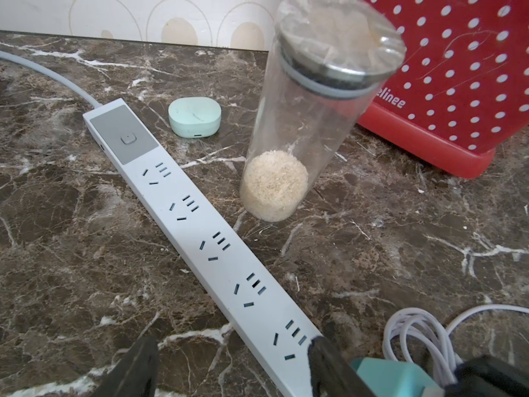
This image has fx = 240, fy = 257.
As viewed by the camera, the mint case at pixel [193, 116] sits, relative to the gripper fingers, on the left.
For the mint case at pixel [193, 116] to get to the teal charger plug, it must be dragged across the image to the right.
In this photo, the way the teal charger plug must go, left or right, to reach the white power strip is left.
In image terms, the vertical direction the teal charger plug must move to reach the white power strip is up.
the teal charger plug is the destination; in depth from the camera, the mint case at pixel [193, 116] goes closer
